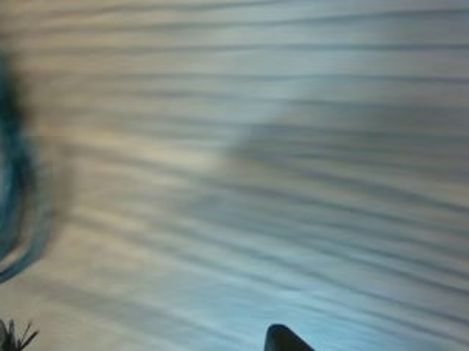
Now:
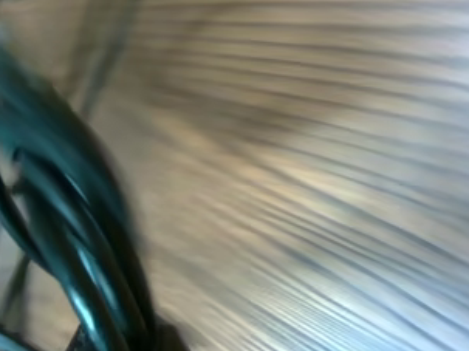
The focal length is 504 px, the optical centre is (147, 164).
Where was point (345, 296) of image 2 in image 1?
[139, 243]
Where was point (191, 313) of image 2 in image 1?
[4, 304]
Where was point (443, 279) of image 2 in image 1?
[217, 201]
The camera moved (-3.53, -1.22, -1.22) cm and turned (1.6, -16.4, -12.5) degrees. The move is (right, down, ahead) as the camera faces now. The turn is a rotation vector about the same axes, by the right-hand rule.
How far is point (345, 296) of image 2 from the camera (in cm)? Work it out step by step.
Match in image 1: (139, 243)
Lens distortion: small
With the camera's turn undone = (139, 243) rotated by (-1.6, 16.4, 12.5) degrees = (266, 273)
Shift in x = 266 - 345 = -79 px
Pixels from centre = 266 - 147 = 119 px
Depth = (focal length * move right - pixels from centre * move ahead) / shift = (504 * (-3.53) - 119 * (-1.22)) / (-79) = (-1779.12 - (-145.18)) / (-79) = -1633.94 / (-79) = 20.7 cm
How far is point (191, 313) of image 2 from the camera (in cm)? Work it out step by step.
Match in image 1: (4, 304)
Lens distortion: small
With the camera's turn undone = (4, 304) rotated by (-1.6, 16.4, 12.5) degrees = (123, 295)
Shift in x = 123 - 191 = -68 px
Pixels from centre = 123 - 147 = -24 px
Depth = (focal length * move right - pixels from centre * move ahead) / shift = (504 * (-3.53) - (-24) * (-1.22)) / (-68) = (-1779.12 - 29.28) / (-68) = -1808.4 / (-68) = 26.6 cm
